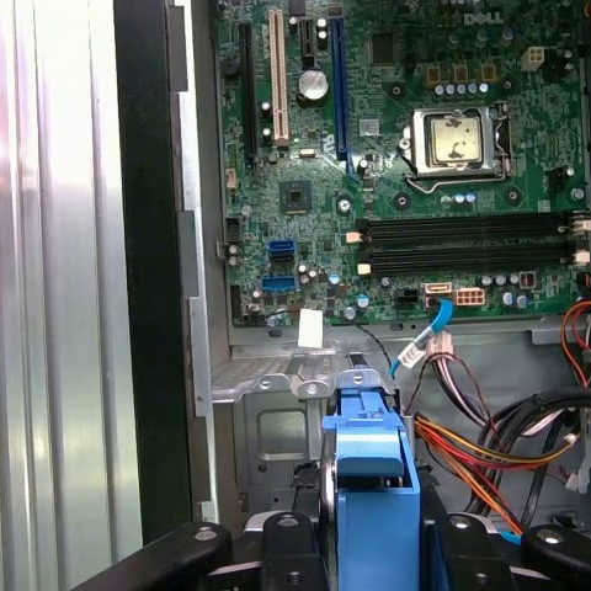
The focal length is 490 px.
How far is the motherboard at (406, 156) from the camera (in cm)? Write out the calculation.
Physical size ≈ 24.5 cm
Opposite edges: (223, 164), (585, 150)
Size in pixels = √((585 - 223)² + (164 - 150)²) = 362 px
Depth = focal length × physical size / size in pixels = 490 × 24.5 / 362 = 33.2 cm
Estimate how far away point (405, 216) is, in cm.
32.8
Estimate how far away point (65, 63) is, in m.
0.35
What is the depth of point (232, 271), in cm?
32.8
